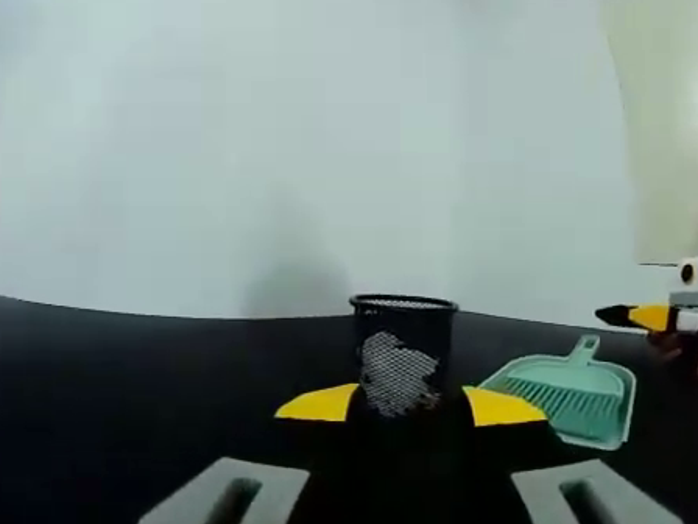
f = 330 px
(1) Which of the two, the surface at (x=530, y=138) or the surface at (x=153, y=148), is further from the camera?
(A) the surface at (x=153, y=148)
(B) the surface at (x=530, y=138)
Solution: B
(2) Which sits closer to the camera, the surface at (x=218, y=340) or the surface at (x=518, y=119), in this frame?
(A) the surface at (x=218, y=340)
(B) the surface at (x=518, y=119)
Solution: A
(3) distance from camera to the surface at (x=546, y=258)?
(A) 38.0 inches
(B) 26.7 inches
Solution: B
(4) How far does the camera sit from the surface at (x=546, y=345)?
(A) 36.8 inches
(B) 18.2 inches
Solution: B
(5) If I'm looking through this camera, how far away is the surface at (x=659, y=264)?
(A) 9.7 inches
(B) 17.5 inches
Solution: B
